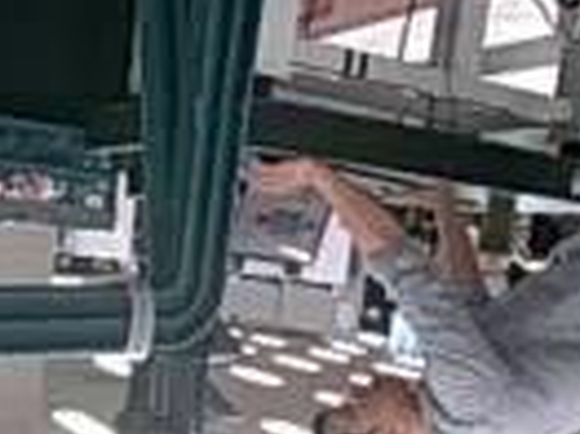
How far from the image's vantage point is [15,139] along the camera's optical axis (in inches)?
90.69

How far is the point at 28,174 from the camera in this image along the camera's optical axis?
7.782 ft

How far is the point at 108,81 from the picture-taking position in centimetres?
248.4

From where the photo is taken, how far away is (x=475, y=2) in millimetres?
2808

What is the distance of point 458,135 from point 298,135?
0.430 meters

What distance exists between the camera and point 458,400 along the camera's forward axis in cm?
188.8

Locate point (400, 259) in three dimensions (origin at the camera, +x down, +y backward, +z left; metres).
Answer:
(0.082, -1.877, -0.196)

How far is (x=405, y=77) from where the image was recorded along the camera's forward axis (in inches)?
84.82

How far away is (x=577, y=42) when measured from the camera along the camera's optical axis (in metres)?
2.492

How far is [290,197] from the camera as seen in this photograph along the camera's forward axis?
7.505 feet

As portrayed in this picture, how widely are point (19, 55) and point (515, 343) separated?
1.362 m

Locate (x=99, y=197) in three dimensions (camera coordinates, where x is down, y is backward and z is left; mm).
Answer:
(-55, -2449, 484)

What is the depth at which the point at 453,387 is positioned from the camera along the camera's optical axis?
6.181ft

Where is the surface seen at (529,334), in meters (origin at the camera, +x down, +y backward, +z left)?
(0.231, -1.965, -0.444)
